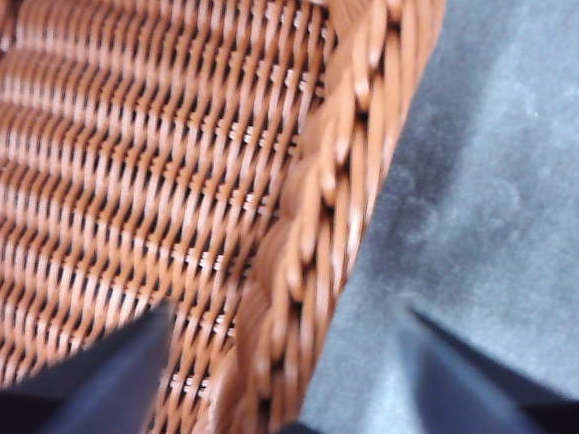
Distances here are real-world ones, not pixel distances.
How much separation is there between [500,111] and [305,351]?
0.099 metres

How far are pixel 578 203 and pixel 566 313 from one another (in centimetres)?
3.2

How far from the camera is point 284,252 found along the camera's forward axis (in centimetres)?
8.7

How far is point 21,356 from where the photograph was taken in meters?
0.168

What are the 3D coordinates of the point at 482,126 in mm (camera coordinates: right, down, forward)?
(59, -28, 139)

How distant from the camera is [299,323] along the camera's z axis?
0.290ft

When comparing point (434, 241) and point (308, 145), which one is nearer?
point (308, 145)

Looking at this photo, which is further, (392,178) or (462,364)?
(392,178)

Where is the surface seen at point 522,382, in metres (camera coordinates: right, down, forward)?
(0.045, 0.032, 0.087)

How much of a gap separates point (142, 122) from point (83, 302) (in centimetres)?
6.8

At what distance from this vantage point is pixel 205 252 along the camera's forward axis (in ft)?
0.502

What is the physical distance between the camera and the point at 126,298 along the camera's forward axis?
0.521 ft

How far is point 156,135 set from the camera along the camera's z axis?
0.158 metres

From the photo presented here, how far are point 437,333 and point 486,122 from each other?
70 mm

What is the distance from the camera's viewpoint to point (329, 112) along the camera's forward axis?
3.58 inches

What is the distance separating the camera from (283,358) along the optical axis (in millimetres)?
89

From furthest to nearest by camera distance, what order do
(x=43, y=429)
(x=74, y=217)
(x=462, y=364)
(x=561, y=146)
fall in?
(x=74, y=217) → (x=561, y=146) → (x=462, y=364) → (x=43, y=429)

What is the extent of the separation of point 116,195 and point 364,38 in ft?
0.354

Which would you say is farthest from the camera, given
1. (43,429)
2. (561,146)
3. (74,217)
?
(74,217)

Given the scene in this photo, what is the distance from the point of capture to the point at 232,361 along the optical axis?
147 mm

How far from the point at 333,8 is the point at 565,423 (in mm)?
126

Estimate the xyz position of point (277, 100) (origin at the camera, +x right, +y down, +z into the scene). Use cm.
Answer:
(-0.4, -3.8, 14.9)
